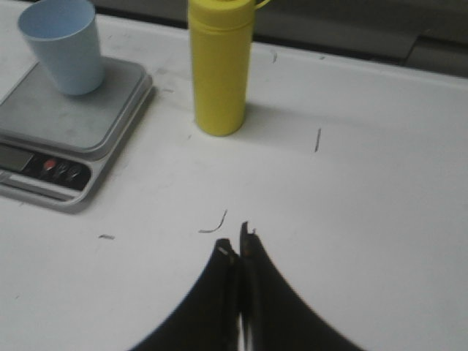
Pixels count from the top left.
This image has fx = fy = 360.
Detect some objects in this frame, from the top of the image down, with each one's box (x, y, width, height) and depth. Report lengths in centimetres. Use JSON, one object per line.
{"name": "light blue cup", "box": [18, 0, 87, 95], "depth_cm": 40.8}
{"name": "yellow bottle", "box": [188, 0, 82, 136], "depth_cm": 32.7}
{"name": "digital kitchen scale", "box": [0, 58, 154, 154], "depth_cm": 38.7}

